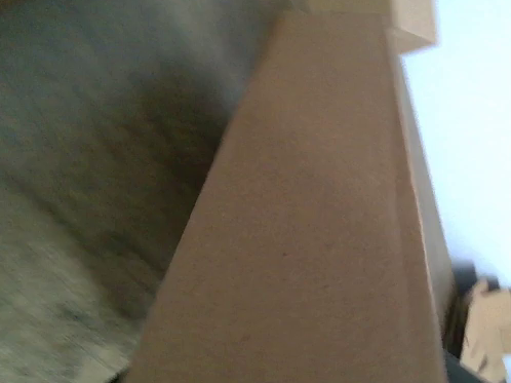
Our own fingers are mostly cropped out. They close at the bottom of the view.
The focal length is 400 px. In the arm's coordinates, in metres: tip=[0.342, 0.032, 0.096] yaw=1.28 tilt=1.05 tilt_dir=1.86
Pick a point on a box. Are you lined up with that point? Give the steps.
Box: pixel (290, 347)
Going straight down, the gripper lands at: (90, 326)
Offset right in the image: about -0.026 m, after correcting for the viewing angle (in raw pixels, the point is right of the landing spot)
Offset up in the image: about 0.013 m, after correcting for the viewing angle (in raw pixels, the point is below the landing spot)
Image right, in the arm's axes = (cos(yaw), sin(yaw)) = (cos(1.28), sin(1.28)) = (0.287, 0.958)
Image up, in the arm's axes = (-sin(yaw), cos(yaw)) = (-0.958, 0.287)
Move = offset right * image right + offset up * image up = -0.026 * (0.287, 0.958) + 0.013 * (-0.958, 0.287) = (-0.020, -0.021) m
Goal = tip + move = (0.342, 0.032) + (-0.020, -0.021) = (0.322, 0.011) m
Length of the move = sqrt((-0.020)^2 + (-0.021)^2) = 0.029 m
Lined up (within 0.02 m)? 0.029 >= 0.02, so no
